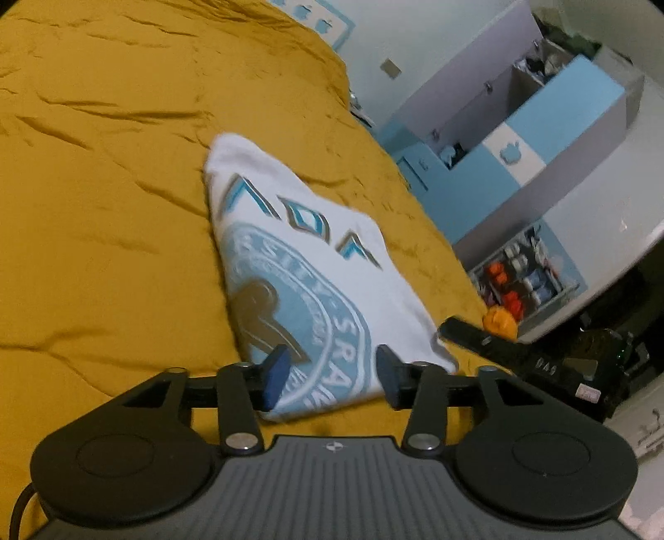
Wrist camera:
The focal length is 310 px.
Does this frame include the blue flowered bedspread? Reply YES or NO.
NO
Given 0.4m, is the mustard-yellow bedspread seen at 103,187 nearer the camera than that? Reply YES or NO. If it isn't there, say 'absent'.
YES
Can you tell if pixel 255,14 is more than 2m away from the camera? Reply YES or NO.
NO
What's the depth to the white T-shirt seen at 307,266? If it isn't there, say 'absent'.
0.288m.
